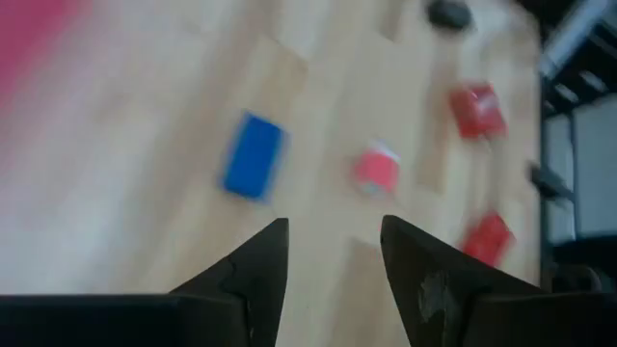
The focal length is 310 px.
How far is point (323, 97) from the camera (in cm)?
30.1
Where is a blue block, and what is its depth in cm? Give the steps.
Position in the image: (249, 173)
Edge pixels: (241, 195), (267, 121)
Size in pixels = √((267 − 241)² + (195 − 121)²) = 78 px
True size ≈ 6.3 cm
Depth = focal length × true size ÷ size in pixels = 310 × 6.3 ÷ 78 = 25.0 cm
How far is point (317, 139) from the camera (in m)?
0.287
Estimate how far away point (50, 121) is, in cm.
20.9
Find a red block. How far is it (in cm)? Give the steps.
Position in the image: (474, 102)
Edge pixels: (468, 84), (484, 135)
Size in pixels = √((484 − 468)² + (135 − 84)²) = 53 px
True size ≈ 6.0 cm
Depth = focal length × true size ÷ size in pixels = 310 × 6.0 ÷ 53 = 35.1 cm
